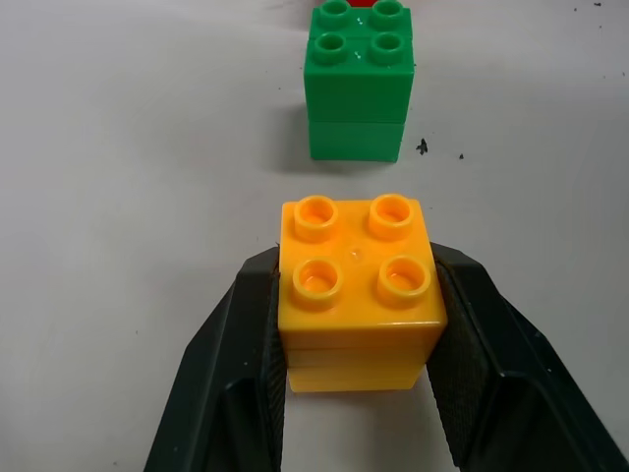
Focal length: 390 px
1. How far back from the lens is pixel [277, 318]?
about 7 centimeters
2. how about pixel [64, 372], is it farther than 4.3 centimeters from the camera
yes
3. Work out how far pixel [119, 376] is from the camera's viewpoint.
about 10 centimeters
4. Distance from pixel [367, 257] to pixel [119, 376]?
about 7 centimeters
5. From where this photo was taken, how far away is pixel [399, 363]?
about 8 centimeters
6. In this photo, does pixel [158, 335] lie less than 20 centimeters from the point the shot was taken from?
yes
